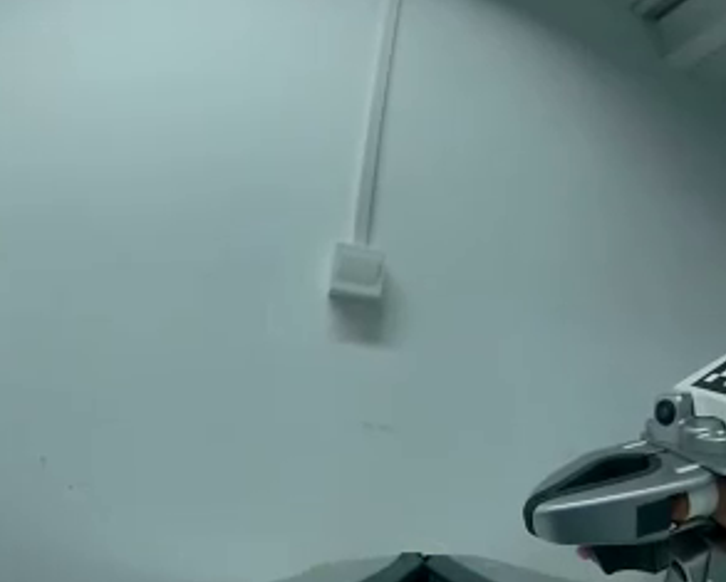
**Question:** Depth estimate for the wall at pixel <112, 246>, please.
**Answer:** 61.3 cm

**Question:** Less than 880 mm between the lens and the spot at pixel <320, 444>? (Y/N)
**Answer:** Y

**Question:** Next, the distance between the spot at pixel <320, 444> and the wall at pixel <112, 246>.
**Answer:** 50.0 cm

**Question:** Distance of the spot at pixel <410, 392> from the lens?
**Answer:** 65.6 cm

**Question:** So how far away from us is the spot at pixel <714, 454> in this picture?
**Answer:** 14.5 cm

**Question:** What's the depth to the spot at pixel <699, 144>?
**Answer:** 104.6 cm

